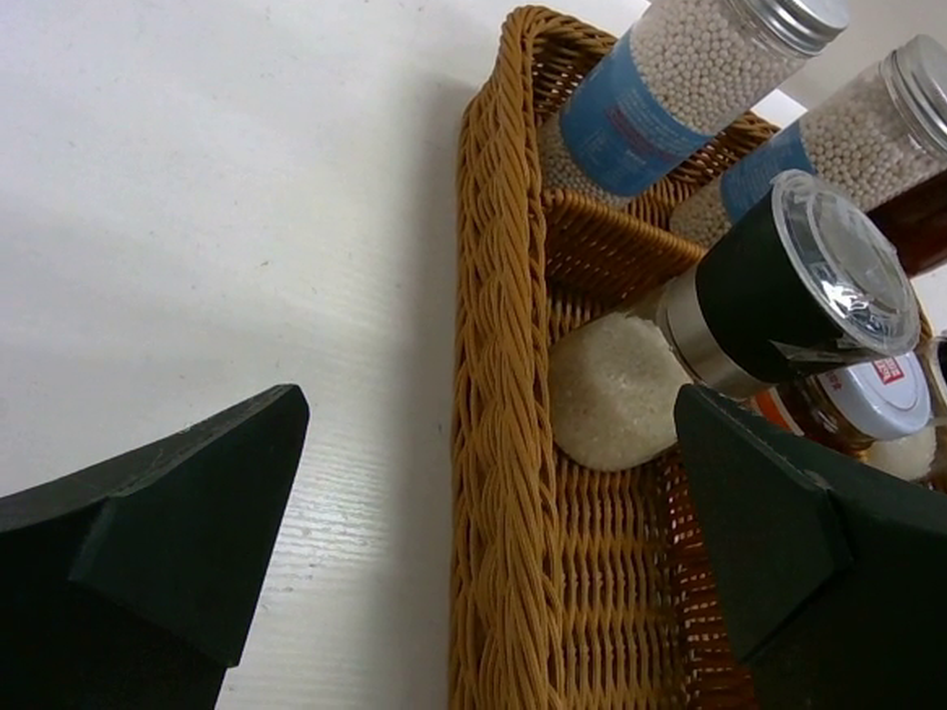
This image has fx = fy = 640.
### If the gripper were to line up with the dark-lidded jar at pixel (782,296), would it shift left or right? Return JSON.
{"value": "right"}

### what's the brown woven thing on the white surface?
a wicker basket

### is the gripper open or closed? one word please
open

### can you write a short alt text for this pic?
a robot gripper reaches over a wicker basket holding jars and bottles on a white surface.

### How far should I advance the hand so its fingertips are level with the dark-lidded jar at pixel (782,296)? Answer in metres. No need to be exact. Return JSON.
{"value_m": 0.03}

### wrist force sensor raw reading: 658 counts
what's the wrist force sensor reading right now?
the wrist force sensor reads 658 counts.

